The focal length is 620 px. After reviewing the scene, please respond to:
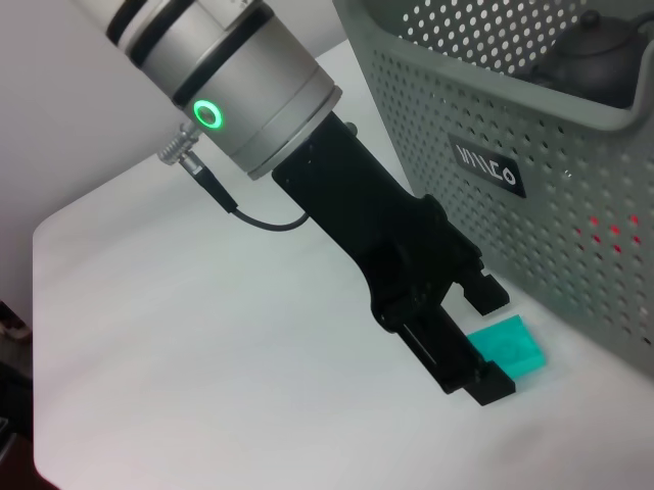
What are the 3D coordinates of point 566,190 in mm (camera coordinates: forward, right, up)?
(254, 95, 24)

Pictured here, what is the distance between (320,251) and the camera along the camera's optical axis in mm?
471

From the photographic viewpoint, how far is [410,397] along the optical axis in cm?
34.3

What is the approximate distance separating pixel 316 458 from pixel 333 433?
1.7 centimetres

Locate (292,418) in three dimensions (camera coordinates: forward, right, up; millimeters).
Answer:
(366, -24, -100)

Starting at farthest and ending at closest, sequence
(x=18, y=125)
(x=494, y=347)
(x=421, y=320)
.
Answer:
(x=18, y=125), (x=494, y=347), (x=421, y=320)

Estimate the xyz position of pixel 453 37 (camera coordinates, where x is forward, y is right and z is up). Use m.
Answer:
(0.463, 0.089, 0.157)

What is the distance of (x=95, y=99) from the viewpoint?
0.72m

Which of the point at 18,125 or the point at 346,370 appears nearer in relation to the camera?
the point at 346,370

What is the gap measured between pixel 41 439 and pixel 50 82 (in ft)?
1.36

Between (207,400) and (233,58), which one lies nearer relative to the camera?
(233,58)

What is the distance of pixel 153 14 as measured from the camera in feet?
0.77

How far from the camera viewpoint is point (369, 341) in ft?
1.26

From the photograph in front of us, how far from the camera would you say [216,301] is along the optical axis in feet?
1.57

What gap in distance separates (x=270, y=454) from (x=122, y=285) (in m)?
0.26

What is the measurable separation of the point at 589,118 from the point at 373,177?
8.9cm

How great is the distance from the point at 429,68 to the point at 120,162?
570mm

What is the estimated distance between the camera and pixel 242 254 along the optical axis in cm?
51.0

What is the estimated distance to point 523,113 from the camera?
24.6 centimetres

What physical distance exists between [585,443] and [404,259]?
120 mm

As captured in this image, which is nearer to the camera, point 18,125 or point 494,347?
point 494,347

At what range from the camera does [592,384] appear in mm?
306

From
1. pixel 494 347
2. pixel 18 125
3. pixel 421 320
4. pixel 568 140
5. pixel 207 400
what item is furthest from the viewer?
pixel 18 125
